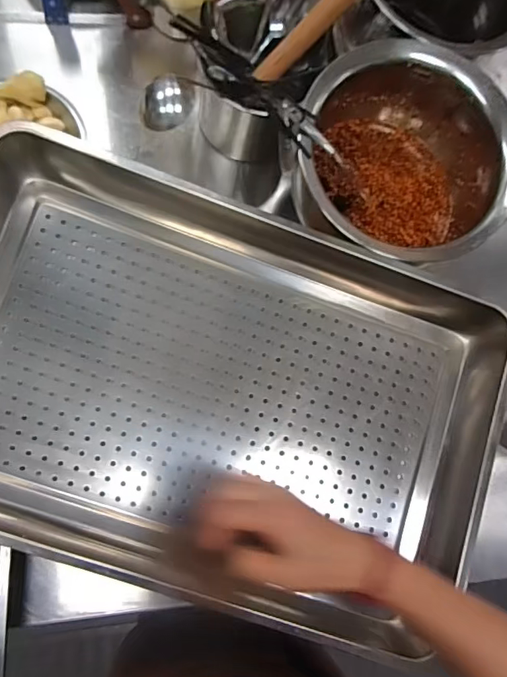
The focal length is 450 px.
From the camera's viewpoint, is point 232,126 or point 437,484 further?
point 232,126

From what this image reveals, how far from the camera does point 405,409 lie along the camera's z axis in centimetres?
52.3

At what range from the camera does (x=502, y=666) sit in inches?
11.08

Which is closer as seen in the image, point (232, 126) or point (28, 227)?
point (28, 227)

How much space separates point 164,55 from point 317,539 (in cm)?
76.6

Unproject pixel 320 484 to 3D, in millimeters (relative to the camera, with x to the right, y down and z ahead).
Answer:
(72, 163, 483)

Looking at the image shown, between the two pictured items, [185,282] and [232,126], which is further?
[232,126]

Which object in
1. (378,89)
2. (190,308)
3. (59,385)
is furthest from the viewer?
(378,89)

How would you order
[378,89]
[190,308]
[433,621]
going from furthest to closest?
[378,89]
[190,308]
[433,621]

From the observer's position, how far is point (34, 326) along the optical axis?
0.466m

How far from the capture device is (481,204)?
0.605 meters

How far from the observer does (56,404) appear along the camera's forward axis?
0.452m

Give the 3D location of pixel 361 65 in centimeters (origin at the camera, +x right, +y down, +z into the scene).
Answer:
(11.0, -28.4, 55.2)

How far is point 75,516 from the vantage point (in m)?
0.422

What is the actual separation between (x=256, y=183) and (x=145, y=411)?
0.460 meters

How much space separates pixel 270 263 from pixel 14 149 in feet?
0.950

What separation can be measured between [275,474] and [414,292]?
26.5 cm

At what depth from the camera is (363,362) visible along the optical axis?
0.529 metres

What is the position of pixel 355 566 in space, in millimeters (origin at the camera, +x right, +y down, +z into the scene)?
(71, 162, 304)

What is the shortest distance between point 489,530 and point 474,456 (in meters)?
0.212

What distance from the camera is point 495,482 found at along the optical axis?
63.8 centimetres

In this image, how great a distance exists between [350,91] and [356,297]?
0.857 ft

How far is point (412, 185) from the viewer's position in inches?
25.74
